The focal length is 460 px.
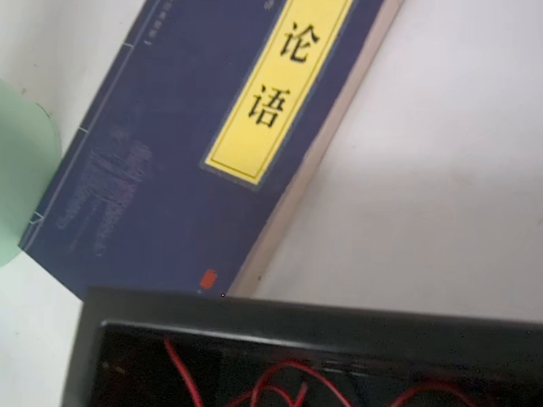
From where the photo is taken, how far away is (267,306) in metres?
0.108

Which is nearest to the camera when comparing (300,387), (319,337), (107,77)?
(319,337)

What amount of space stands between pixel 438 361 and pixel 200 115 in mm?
152

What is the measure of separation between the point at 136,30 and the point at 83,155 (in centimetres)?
6.9

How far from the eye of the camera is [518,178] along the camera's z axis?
0.173m

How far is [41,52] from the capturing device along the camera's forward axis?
0.282 metres

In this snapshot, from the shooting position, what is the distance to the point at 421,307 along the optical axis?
6.58 inches

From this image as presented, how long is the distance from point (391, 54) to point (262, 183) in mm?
72

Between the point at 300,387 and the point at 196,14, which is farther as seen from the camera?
the point at 196,14

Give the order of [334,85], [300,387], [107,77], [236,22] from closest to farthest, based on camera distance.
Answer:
[300,387]
[334,85]
[236,22]
[107,77]

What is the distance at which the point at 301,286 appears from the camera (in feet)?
0.597

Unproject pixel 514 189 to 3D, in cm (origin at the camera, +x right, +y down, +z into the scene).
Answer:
(8.0, -0.3, 17.2)

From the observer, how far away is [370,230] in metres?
0.181

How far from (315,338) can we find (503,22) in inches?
5.87

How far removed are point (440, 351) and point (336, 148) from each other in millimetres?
114

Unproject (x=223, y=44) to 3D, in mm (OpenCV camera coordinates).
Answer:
(-24, -68, 222)

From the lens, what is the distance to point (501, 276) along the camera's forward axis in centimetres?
16.4

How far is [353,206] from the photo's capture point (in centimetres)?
18.7

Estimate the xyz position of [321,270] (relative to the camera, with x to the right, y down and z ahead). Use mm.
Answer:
(18, 25, 182)

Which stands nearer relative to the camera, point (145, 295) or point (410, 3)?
point (145, 295)

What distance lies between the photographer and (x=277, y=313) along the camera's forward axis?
106 mm

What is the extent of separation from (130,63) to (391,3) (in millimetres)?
128

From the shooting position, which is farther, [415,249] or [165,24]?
[165,24]
